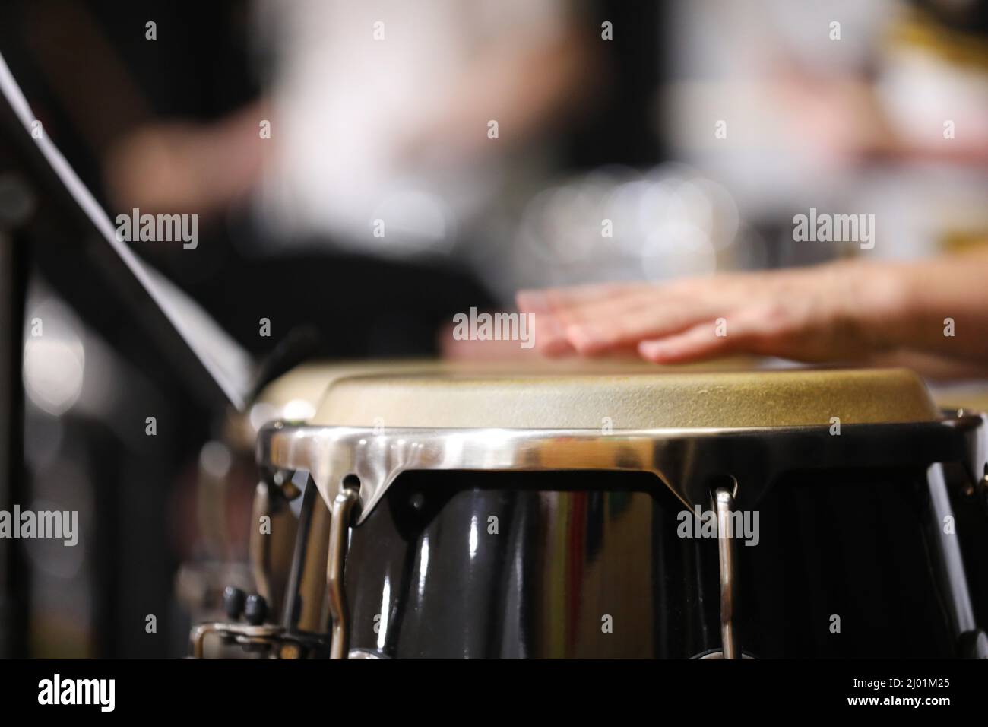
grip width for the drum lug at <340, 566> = 0.3 in
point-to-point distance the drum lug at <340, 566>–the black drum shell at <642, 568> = 5.5 in
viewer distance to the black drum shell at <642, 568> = 26.3 in
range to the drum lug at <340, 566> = 27.0 in
